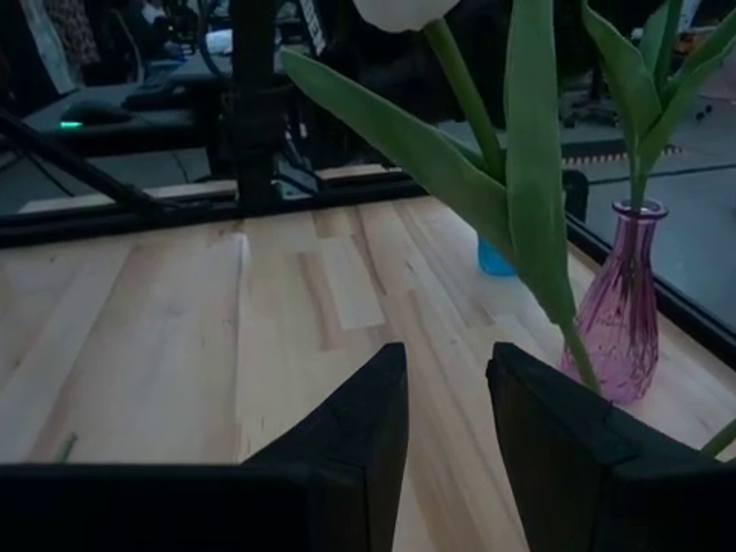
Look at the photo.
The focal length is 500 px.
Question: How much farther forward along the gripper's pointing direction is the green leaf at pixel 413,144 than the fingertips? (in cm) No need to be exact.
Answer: 2 centimeters in the pointing direction.

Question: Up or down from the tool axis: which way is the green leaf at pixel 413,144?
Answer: Move the gripper up.

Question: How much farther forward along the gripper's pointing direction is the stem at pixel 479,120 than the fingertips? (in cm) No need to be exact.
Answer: 3 centimeters in the pointing direction.

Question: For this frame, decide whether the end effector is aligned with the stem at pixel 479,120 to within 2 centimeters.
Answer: no

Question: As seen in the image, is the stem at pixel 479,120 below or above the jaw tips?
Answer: The stem at pixel 479,120 appears above the jaw tips in the image.

